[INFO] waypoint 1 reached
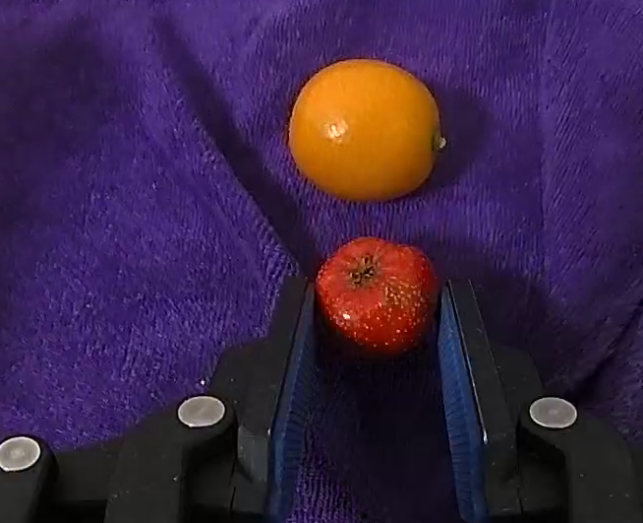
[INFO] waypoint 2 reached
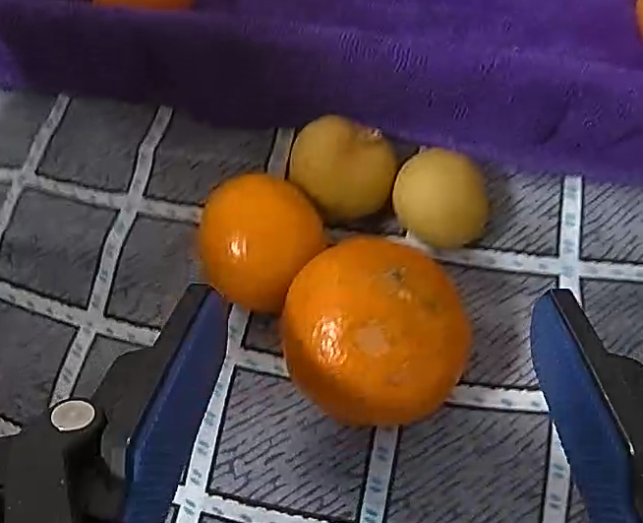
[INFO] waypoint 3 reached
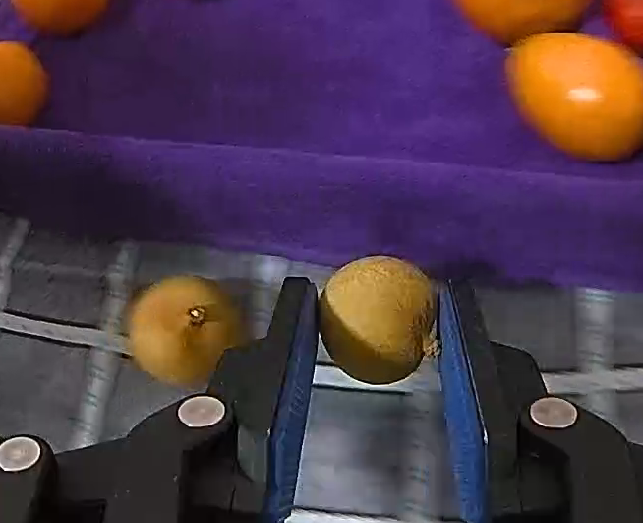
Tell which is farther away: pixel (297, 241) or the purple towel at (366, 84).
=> The purple towel at (366, 84)
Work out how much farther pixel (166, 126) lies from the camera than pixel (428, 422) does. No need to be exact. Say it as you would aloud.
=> Four centimetres
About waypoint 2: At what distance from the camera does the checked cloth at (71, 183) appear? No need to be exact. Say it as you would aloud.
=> Eighteen centimetres
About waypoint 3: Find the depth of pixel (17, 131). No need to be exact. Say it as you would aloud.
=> Fifteen centimetres
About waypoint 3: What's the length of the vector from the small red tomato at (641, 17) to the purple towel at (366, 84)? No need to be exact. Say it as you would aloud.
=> Nine centimetres
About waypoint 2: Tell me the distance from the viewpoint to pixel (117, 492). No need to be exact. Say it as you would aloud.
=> Seven centimetres
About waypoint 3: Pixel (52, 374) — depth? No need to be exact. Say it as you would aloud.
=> Sixteen centimetres
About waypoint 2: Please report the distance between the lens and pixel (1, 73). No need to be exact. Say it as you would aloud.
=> Nineteen centimetres
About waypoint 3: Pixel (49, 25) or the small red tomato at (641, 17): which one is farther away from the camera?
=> Pixel (49, 25)
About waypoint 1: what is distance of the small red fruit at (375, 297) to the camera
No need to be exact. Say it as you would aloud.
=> Eleven centimetres
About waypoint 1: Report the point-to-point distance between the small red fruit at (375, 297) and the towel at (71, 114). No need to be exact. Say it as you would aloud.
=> Eleven centimetres
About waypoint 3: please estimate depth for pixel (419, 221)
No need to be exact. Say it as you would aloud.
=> Thirteen centimetres
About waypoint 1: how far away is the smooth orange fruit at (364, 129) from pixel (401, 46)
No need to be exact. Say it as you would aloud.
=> Four centimetres
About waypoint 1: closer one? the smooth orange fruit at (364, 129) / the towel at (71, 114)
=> The smooth orange fruit
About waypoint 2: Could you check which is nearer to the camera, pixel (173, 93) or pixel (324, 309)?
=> Pixel (324, 309)
